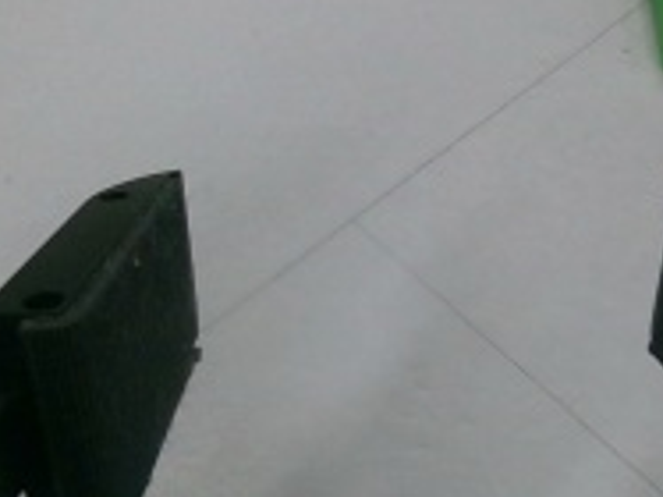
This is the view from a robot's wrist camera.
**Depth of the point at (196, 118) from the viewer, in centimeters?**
About 19.7 cm.

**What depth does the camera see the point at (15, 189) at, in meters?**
About 0.185 m.

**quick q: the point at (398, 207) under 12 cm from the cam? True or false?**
False.

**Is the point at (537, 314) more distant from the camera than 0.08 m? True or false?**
True.

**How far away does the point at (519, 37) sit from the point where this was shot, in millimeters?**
About 212 mm.

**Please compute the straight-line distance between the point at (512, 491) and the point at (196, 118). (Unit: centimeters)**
About 11.7 cm.

